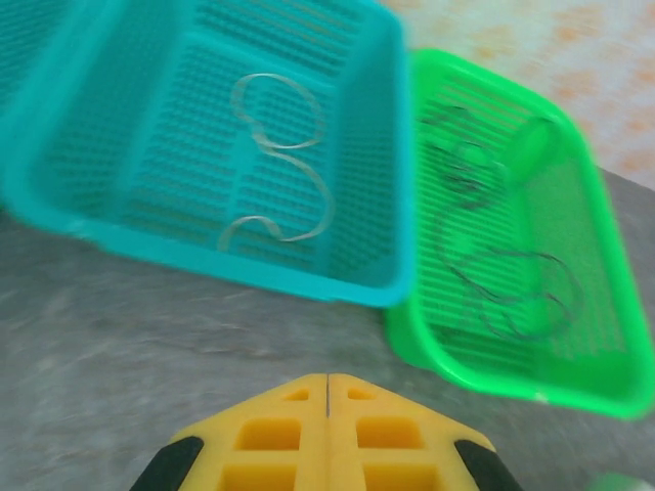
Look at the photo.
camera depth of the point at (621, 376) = 36 centimetres.
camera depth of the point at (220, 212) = 37 centimetres.
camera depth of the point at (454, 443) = 6 centimetres.
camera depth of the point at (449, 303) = 42 centimetres.
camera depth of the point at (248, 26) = 45 centimetres.
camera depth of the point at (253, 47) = 46 centimetres.
